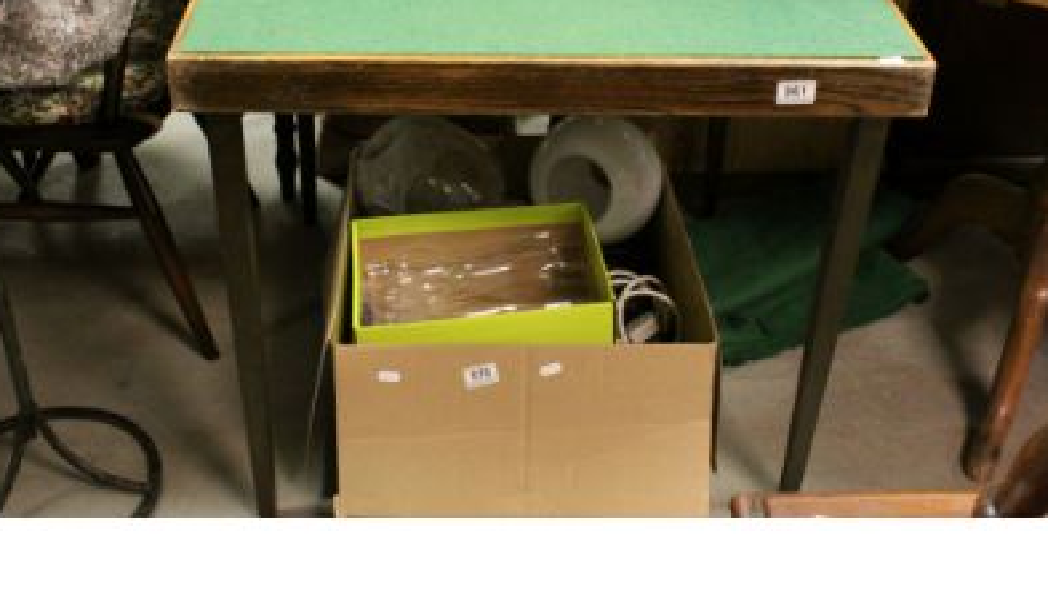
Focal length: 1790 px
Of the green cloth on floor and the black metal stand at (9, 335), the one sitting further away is the green cloth on floor.
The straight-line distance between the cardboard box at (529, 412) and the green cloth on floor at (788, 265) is 0.61 meters.
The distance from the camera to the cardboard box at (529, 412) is 1.81 meters.
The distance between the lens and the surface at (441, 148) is 2.15 meters.
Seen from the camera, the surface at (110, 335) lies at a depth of 2.23 meters.
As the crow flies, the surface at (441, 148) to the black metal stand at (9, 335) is 0.56 meters.
